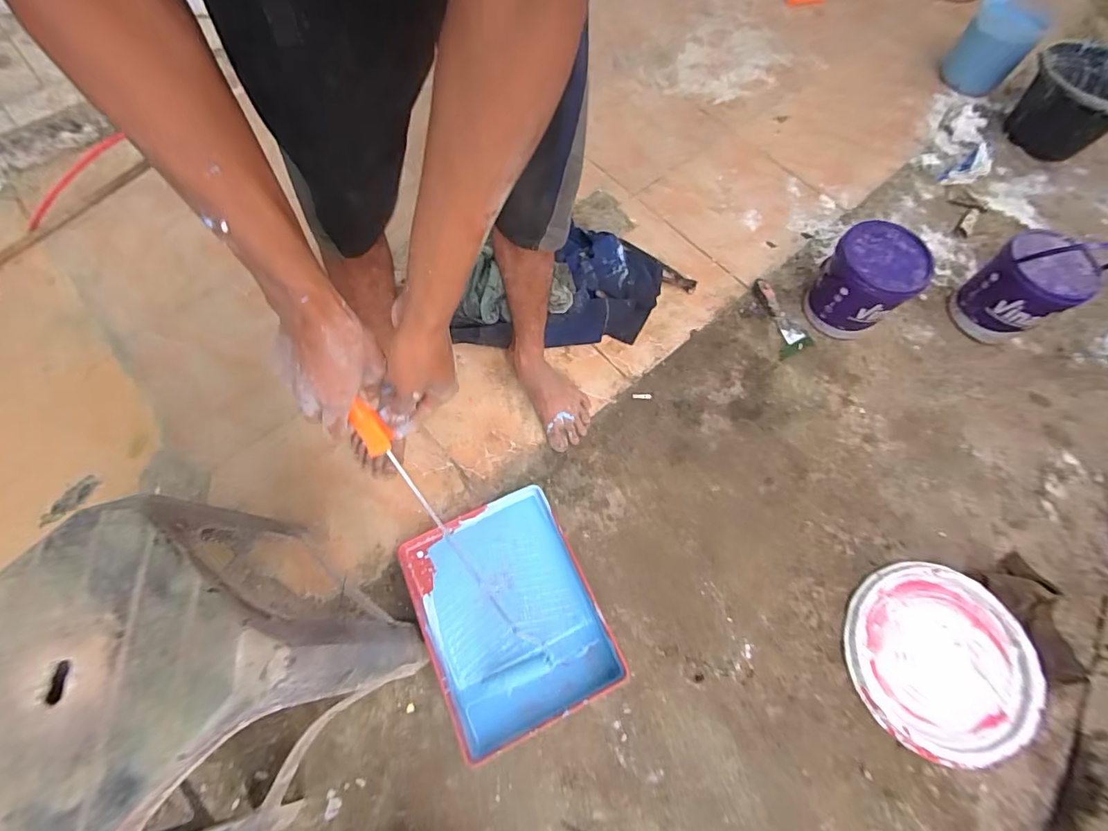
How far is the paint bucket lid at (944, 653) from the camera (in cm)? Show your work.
Opposite edges: (944, 566), (946, 767)
Physical size ≈ 35.1 cm
Apparent size = √((946 − 944)² + (767 − 566)²) = 201 px
Focal length ≈ 500 px
Depth = focal length × physical size ÷ apparent size = 500 × 35.1 ÷ 201 = 87.3 cm
